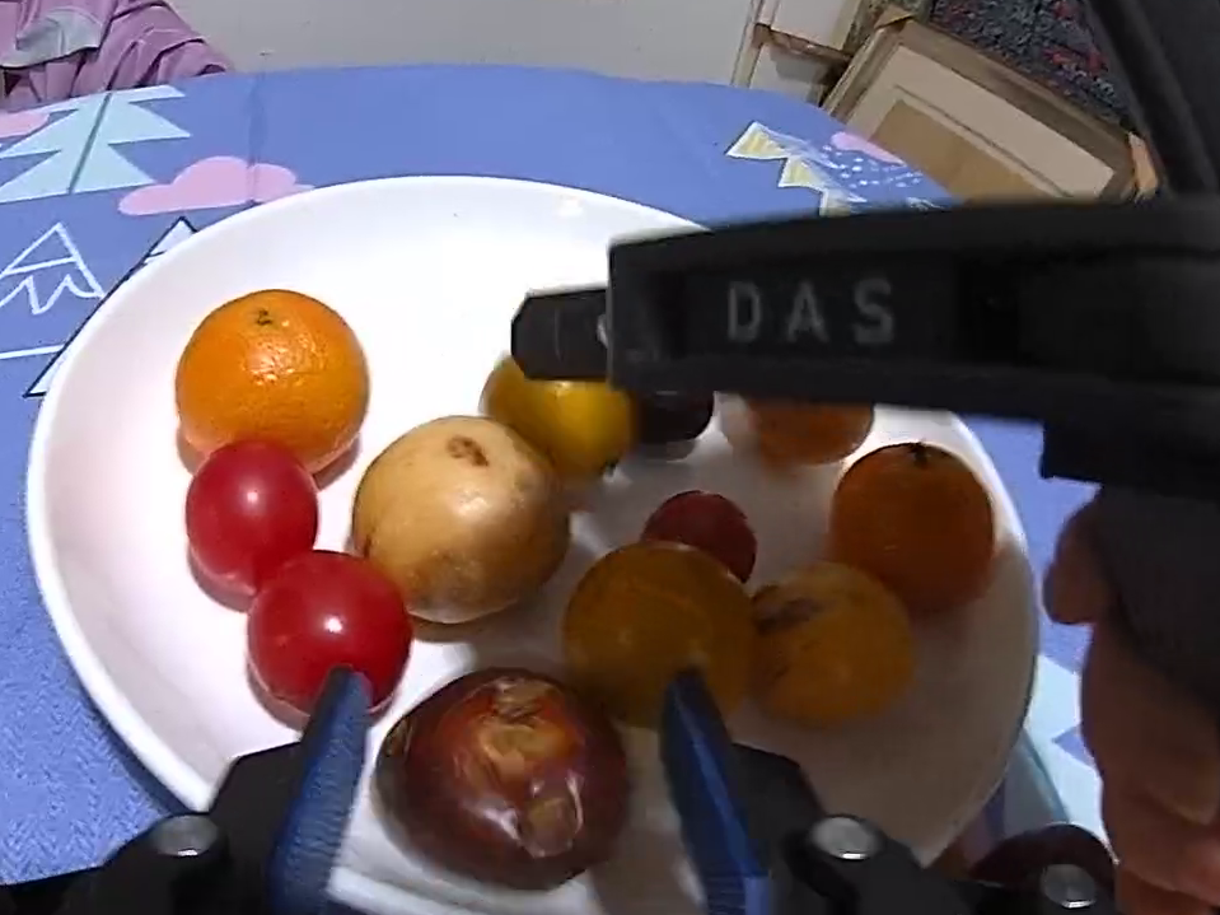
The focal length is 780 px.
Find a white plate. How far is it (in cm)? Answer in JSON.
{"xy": [429, 269], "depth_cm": 25.3}
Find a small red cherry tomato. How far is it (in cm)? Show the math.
Location: (704, 522)
Edge pixels: (658, 507), (757, 549)
Size in pixels = sqrt((757 - 658)^2 + (549 - 507)^2) = 108 px
Actual size ≈ 2.5 cm
Depth = focal length * actual size / size in pixels = 780 * 2.5 / 108 = 18.1 cm
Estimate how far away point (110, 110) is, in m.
0.342
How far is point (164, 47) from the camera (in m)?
0.698
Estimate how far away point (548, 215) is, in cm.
26.9
